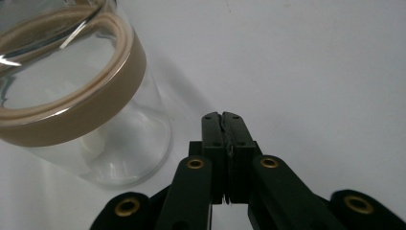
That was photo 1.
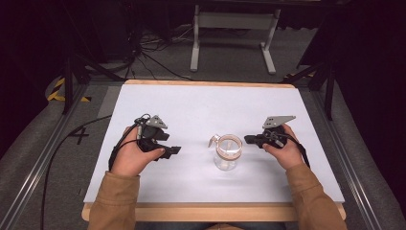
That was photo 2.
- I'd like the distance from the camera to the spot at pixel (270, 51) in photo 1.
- 0.216m
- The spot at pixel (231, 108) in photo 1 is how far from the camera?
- 0.180m
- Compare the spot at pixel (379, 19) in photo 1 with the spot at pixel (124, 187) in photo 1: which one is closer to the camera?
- The spot at pixel (124, 187) in photo 1
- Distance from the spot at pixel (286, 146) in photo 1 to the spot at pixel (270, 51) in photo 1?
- 0.108m
